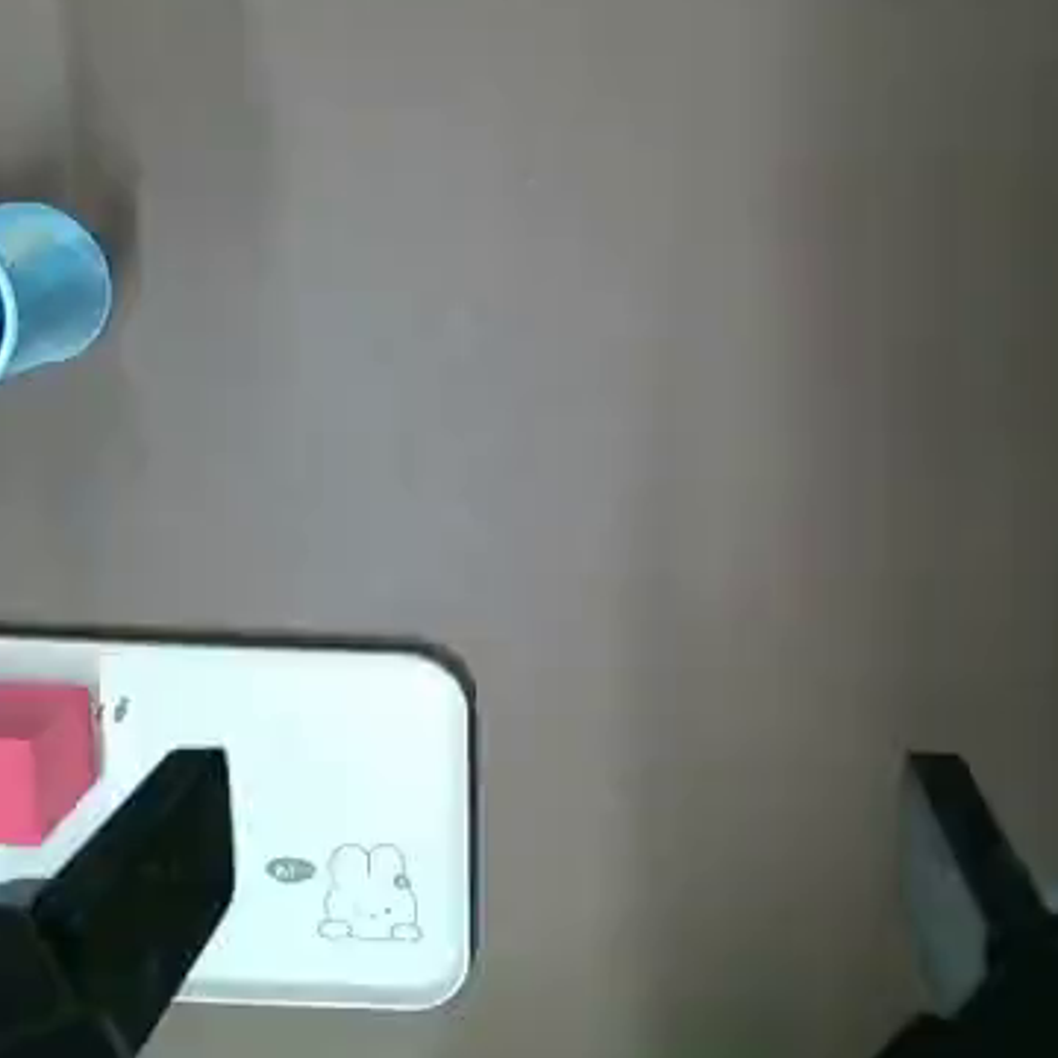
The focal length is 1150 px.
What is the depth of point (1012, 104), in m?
0.554
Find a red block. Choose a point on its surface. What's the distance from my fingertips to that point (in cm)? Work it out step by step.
Where the fingertips would meet: at (573, 771), depth ~ 15.6 cm
Red block: at (4, 765), depth ~ 55.9 cm
Ahead = object depth - fingertip depth = 55.9 - 15.6 = 40.3 cm
Right of the fingertips ~ -30.3 cm
Down from the fingertips ~ 12.9 cm
Distance = sqrt(ahead**2 + right**2 + down**2) = sqrt(40.3**2 + (-30.3)**2 + 12.9**2) = 52.0 cm
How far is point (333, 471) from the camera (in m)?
0.595
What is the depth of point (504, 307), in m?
0.577
